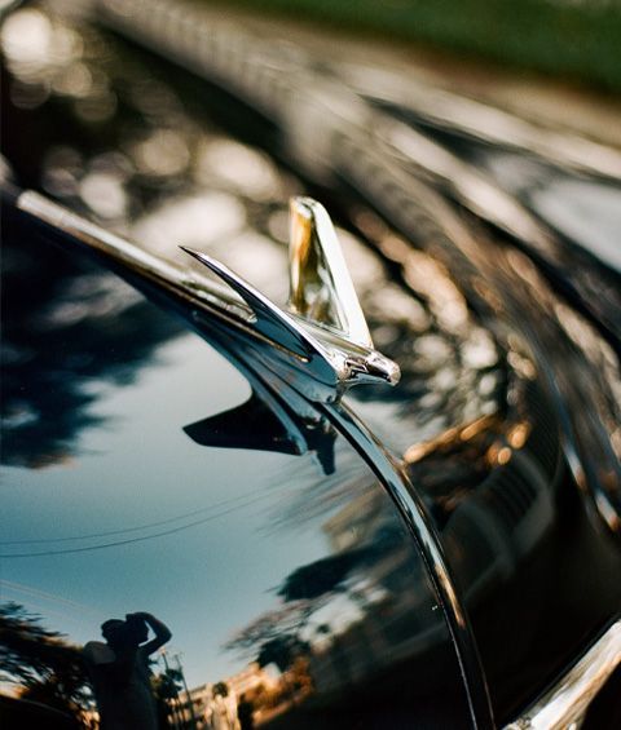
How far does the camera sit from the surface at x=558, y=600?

98.2 centimetres

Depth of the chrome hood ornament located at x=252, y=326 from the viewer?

97.7 centimetres

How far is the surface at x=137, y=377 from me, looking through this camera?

97.7 centimetres

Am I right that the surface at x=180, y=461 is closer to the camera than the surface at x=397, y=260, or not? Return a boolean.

true

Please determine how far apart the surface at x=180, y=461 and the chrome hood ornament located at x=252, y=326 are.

11.1 centimetres

